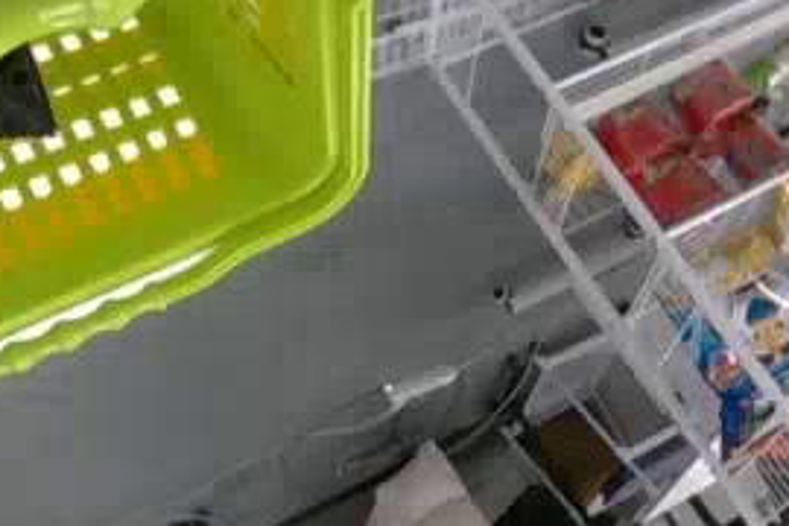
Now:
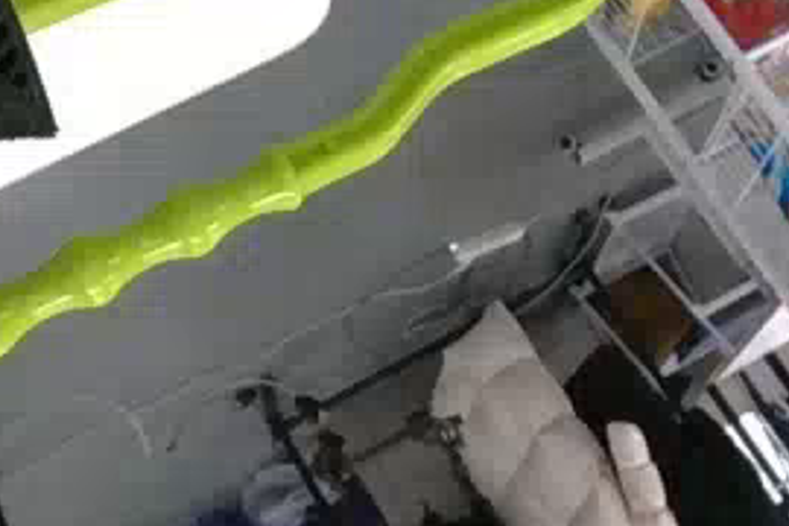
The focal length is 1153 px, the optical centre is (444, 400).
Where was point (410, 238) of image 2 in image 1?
[348, 377]
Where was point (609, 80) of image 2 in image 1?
[536, 237]
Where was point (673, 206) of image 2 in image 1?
[599, 351]
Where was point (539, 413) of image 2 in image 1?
out of view
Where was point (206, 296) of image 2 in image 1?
[144, 433]
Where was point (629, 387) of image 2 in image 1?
out of view
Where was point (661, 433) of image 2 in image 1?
out of view
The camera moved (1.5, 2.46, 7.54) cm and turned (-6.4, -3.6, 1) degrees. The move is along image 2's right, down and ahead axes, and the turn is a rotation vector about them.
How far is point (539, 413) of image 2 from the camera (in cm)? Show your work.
Same point in image 1: out of view, so can't triangulate
Depth by eye ≈ 334.7 cm
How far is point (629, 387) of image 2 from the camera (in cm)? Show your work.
Same point in image 1: out of view, so can't triangulate
Depth by eye ≈ 358.5 cm
